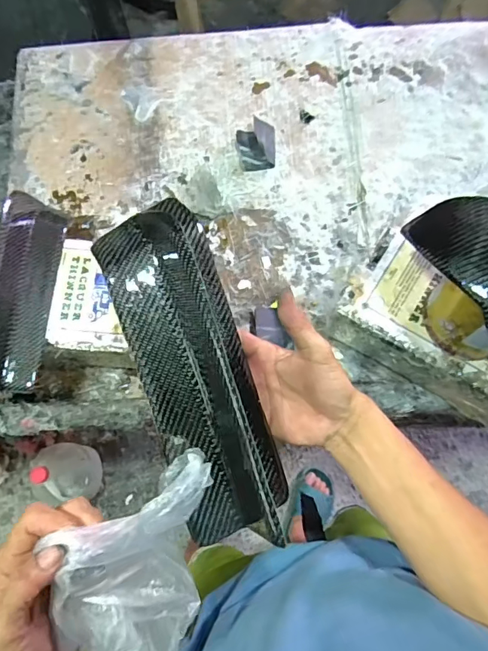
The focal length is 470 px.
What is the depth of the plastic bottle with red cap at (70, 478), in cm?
126.9
